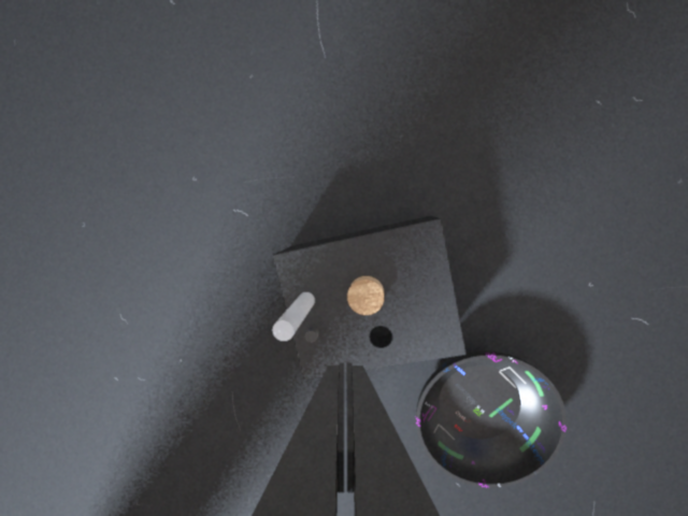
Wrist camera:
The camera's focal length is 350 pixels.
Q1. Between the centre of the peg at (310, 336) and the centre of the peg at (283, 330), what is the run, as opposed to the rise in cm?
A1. Around 2 centimetres

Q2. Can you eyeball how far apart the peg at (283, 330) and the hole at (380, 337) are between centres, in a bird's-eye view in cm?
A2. Around 4 centimetres

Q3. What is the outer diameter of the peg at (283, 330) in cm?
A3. Around 1 centimetre

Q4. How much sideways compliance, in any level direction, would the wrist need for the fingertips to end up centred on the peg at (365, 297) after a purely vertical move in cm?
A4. Around 1 centimetre

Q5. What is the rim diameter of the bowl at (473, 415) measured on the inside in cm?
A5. Around 8 centimetres

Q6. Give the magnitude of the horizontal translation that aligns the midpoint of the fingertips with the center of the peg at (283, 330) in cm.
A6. Around 3 centimetres

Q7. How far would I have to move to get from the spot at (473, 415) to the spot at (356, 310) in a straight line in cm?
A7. Around 12 centimetres

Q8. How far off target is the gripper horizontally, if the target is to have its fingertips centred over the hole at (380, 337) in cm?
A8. Around 2 centimetres

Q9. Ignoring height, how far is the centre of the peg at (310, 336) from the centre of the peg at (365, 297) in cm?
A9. Around 4 centimetres

